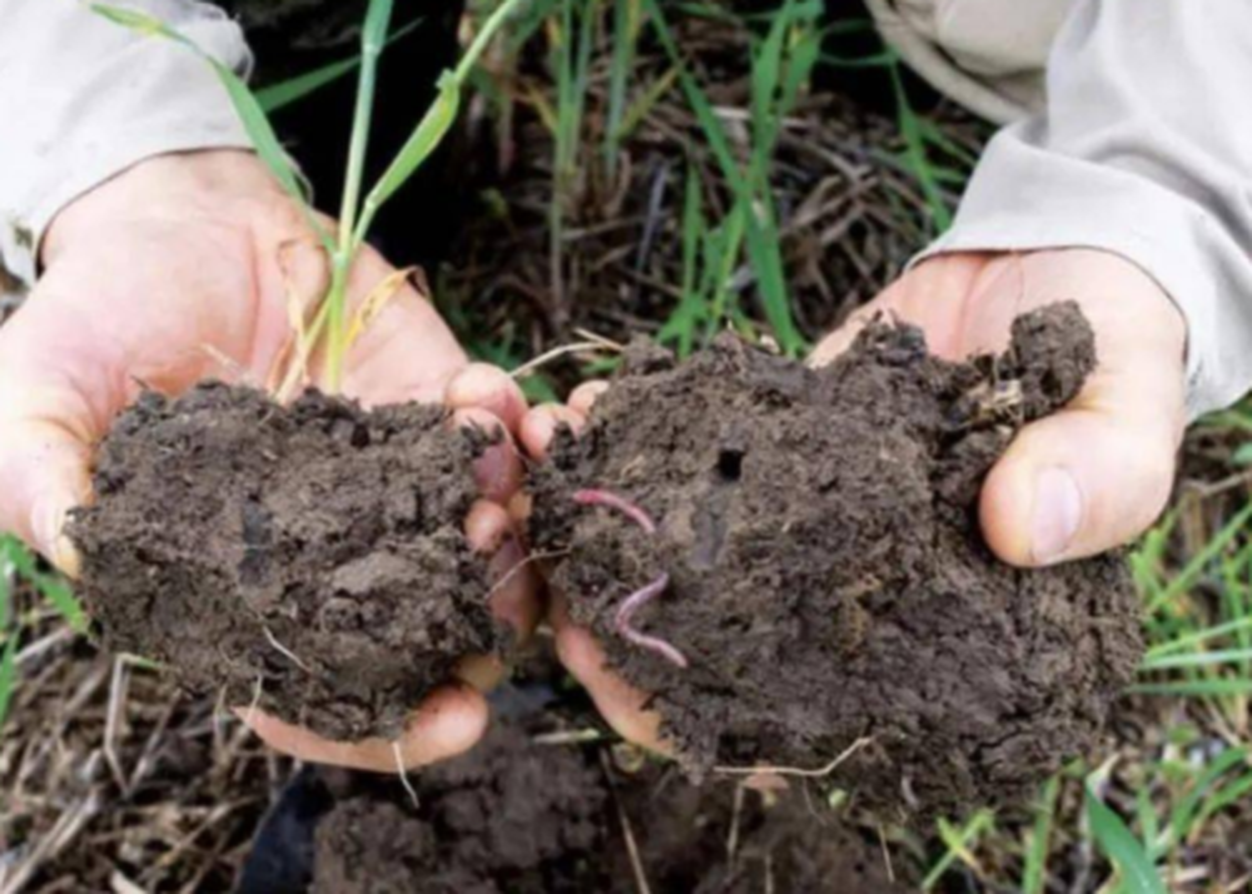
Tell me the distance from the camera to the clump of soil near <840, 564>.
52.3 centimeters.
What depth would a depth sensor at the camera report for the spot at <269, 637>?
54.1 centimeters.
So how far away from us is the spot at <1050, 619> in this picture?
53.7 centimeters.
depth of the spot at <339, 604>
53.1 centimeters.
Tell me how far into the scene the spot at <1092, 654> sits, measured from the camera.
54.5 centimeters.
